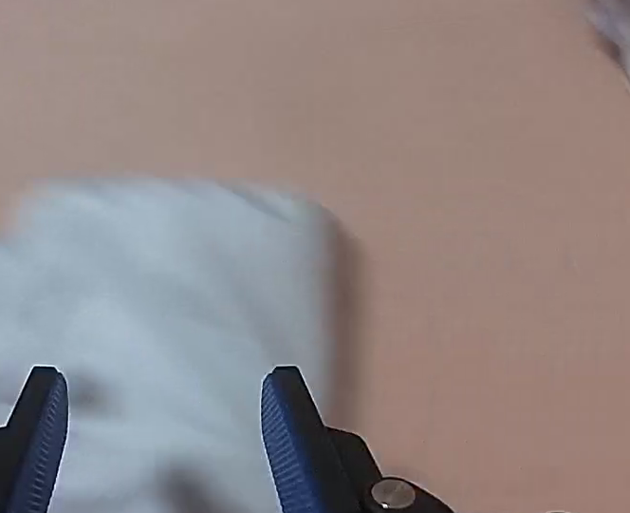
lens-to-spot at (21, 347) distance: 195 mm
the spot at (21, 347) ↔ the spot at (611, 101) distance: 267 mm
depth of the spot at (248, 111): 276 mm
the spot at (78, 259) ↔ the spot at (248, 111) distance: 114 mm
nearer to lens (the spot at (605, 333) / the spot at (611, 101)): the spot at (605, 333)
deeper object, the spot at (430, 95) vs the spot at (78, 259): the spot at (430, 95)
